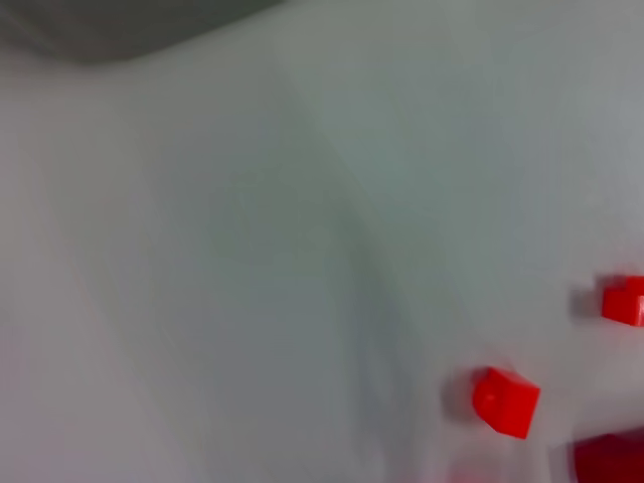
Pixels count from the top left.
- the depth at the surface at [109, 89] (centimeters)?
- 16 centimeters
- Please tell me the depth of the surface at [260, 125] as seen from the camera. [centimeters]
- 17 centimeters
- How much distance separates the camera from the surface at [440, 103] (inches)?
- 7 inches
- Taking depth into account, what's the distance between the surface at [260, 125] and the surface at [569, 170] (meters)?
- 0.09 meters
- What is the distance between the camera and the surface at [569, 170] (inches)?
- 7 inches
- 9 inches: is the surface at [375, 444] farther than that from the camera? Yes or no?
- No
